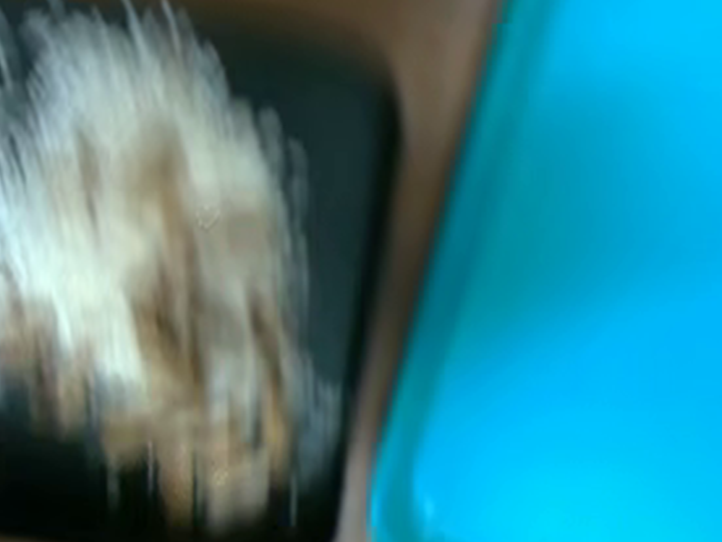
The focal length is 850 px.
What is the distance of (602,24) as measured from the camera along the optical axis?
0.261m

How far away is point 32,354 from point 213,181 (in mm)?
92

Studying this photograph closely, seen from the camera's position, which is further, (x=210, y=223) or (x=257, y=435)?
(x=257, y=435)

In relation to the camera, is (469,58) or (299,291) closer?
(469,58)

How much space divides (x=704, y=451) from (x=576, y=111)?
134 millimetres

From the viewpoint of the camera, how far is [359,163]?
285 mm

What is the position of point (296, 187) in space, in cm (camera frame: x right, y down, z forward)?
(-1.9, -2.7, 29.0)

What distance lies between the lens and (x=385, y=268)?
0.298m

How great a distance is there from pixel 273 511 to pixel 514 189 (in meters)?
0.150

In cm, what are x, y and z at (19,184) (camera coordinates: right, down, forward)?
(-10.7, -2.7, 30.2)

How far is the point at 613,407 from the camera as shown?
296 mm

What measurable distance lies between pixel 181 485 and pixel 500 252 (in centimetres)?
14.6

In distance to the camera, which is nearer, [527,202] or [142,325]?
[527,202]

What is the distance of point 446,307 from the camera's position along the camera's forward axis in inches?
11.53

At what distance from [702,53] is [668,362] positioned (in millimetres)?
106

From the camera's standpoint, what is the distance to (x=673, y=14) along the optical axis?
10.08 inches

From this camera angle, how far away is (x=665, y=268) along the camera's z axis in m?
0.278

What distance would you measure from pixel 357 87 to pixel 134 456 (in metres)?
0.156

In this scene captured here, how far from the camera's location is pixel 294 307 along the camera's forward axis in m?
0.302

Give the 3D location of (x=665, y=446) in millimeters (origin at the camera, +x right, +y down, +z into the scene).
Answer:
(112, 65, 297)

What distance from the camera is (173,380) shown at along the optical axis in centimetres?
31.1
